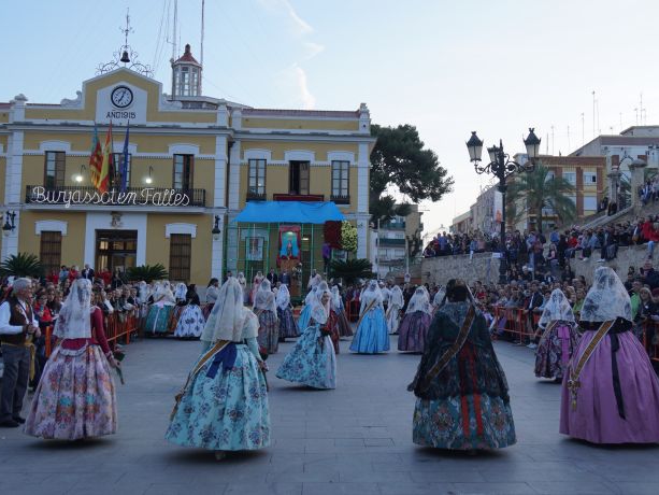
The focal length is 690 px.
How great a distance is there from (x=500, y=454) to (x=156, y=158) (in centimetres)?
2756

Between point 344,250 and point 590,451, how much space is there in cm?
2486

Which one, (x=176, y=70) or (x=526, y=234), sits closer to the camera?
(x=526, y=234)

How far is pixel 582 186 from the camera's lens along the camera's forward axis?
207 ft

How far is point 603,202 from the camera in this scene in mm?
35957

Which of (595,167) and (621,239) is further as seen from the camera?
(595,167)

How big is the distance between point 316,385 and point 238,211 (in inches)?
897

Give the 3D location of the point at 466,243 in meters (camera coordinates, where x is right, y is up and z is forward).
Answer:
(6.76, 0.19, 34.06)

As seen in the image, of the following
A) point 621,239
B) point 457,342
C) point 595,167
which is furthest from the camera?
point 595,167

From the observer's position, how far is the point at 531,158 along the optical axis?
17538 millimetres

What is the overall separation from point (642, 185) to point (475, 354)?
27.3 meters

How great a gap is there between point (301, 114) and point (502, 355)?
20127 mm

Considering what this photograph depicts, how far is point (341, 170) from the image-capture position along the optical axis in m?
33.4

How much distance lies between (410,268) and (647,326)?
31204mm

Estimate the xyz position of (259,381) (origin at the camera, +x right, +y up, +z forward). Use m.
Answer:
(-0.70, -1.33, 6.89)

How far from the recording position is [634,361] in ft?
23.8

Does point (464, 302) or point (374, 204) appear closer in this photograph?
point (464, 302)

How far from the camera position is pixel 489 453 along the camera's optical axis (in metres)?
6.88

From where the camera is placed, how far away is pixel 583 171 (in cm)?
6312

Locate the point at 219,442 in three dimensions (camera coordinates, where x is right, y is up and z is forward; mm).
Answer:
(-1032, -1837, 6511)

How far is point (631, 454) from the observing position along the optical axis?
269 inches

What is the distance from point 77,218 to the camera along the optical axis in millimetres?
31492

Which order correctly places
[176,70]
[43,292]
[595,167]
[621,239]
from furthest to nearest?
[595,167], [176,70], [621,239], [43,292]
